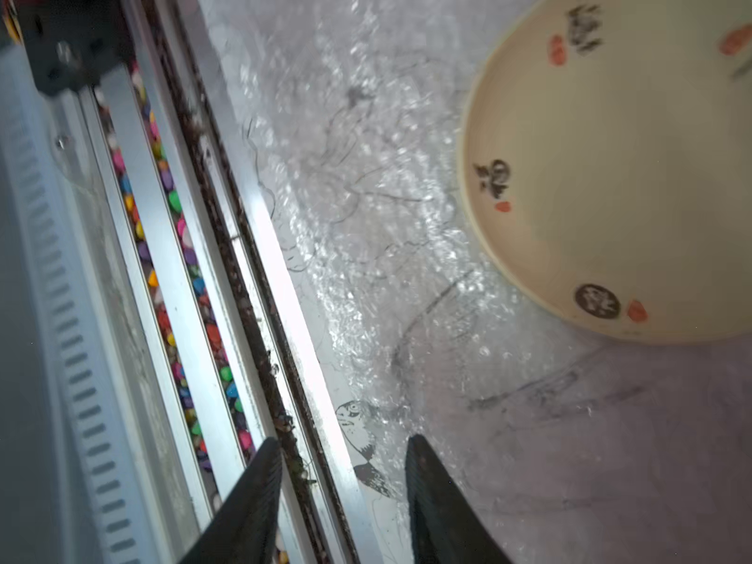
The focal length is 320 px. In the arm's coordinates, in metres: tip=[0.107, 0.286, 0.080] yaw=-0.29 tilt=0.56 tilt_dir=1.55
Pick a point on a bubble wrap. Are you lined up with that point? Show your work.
Bubble wrap: pixel (615, 451)
Where the gripper would land: (368, 390)
Gap right in the picture ≈ 0.115 m
Gap up in the picture ≈ -0.020 m
Picture right, in the arm's axes = (cos(yaw), sin(yaw)) = (cos(-0.29), sin(-0.29)) = (0.958, -0.286)
Picture up, in the arm's axes = (-sin(yaw), cos(yaw)) = (0.286, 0.958)
Move = gap right × picture right + gap up × picture up = 0.115 × (0.958, -0.286) + (-0.020) × (0.286, 0.958) = (0.104, -0.052) m
Target = tip + move = (0.107, 0.286) + (0.104, -0.052) = (0.211, 0.234) m
Distance to move = √(0.104² + (-0.052)²) = 0.116 m
Lined up (within 0.02 m)? 0.116 ≥ 0.02, so no
